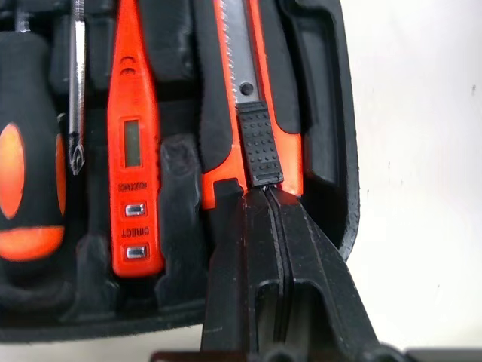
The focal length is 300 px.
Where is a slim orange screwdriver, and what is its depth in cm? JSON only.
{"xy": [132, 151], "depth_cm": 9.8}
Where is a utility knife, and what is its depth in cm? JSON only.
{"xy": [241, 75], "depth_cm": 10.3}
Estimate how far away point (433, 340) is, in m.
0.10
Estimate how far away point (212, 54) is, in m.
0.10
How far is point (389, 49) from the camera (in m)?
0.12
